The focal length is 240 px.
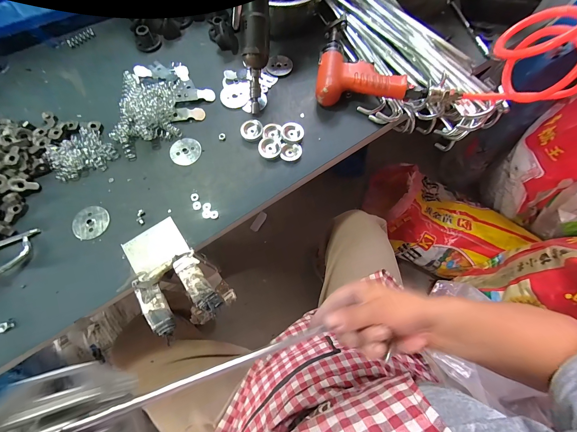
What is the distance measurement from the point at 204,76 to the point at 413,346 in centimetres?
49.6

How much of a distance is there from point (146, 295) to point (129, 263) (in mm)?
64

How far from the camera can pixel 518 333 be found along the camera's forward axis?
255mm

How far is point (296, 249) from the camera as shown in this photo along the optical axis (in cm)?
93.9

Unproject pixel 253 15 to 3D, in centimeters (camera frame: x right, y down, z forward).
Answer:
(-4.9, -27.9, 34.1)

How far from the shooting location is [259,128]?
1.271ft

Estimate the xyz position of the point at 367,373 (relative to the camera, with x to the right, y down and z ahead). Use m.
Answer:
(0.106, 0.213, 0.331)

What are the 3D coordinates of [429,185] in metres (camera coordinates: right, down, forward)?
(0.550, -0.121, 0.958)

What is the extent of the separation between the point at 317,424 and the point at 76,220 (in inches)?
15.23

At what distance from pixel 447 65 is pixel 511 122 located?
541 mm

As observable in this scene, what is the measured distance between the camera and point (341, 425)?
0.717 feet

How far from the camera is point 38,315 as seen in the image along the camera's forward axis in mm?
305

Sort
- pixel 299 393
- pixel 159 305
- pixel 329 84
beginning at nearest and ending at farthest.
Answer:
pixel 159 305, pixel 299 393, pixel 329 84

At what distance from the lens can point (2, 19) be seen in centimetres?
38.8

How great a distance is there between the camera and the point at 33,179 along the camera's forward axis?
347 mm

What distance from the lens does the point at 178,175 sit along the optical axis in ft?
1.203

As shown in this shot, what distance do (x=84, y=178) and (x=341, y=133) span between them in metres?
0.396

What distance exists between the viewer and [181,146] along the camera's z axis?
1.245ft

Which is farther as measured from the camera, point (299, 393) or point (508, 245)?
point (508, 245)

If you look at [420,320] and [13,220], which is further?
[13,220]

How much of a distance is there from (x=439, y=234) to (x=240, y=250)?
674 millimetres

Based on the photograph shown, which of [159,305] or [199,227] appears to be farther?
[199,227]

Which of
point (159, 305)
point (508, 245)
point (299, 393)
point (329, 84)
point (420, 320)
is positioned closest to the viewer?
point (420, 320)
